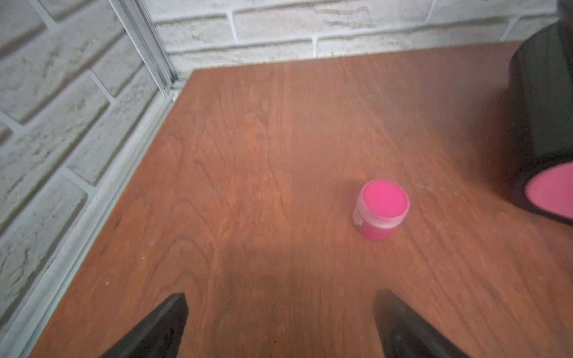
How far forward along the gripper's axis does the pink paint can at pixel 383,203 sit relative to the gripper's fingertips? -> 2.2 in
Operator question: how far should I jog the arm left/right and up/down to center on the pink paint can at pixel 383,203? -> right 2.8 in and up 0.5 in
